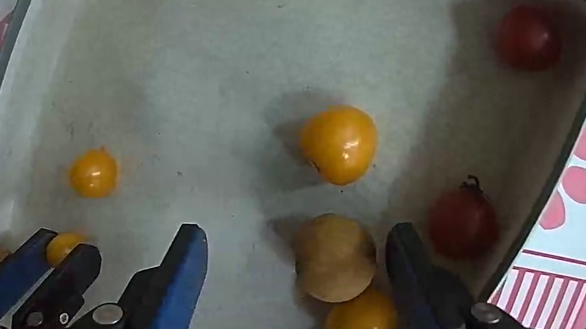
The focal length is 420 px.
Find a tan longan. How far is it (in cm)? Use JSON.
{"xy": [334, 258], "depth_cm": 12.1}
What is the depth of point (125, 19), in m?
0.170
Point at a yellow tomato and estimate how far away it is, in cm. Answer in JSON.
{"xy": [361, 323], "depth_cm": 12.2}
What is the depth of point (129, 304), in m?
0.085
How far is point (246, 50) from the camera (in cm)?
15.3
